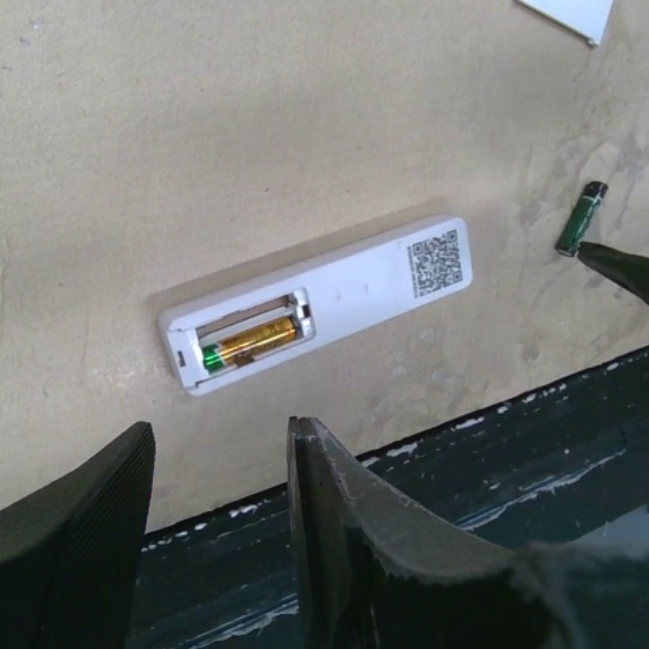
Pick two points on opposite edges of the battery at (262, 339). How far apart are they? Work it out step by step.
Physical size: about 4.2 cm
Edges: (205, 363), (295, 327)
Apparent size = sqrt((295 - 205)^2 + (363 - 327)^2) = 97 px
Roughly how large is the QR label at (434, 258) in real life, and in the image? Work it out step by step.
Physical size: about 2.4 cm
Edges: (428, 240), (443, 287)
Apparent size = sqrt((443 - 428)^2 + (287 - 240)^2) = 49 px
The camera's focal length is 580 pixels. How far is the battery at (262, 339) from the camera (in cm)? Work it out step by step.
Distance = focal length * physical size / apparent size = 580 * 4.2 / 97 = 25.1 cm
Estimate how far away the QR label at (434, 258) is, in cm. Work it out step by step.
Distance = focal length * physical size / apparent size = 580 * 2.4 / 49 = 28.4 cm
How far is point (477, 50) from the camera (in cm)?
27.6
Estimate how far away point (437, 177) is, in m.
0.28
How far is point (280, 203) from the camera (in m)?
0.26
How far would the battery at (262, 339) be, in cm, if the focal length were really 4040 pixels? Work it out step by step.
Distance = focal length * physical size / apparent size = 4040 * 4.2 / 97 = 174.9 cm
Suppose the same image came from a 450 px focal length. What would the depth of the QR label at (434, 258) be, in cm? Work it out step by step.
Distance = focal length * physical size / apparent size = 450 * 2.4 / 49 = 22.0 cm
